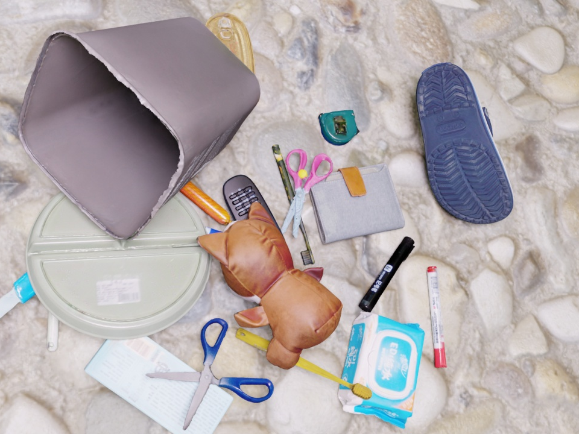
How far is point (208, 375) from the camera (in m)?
0.672
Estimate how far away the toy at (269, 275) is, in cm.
71.2
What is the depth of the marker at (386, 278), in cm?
80.3
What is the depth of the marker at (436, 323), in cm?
80.2
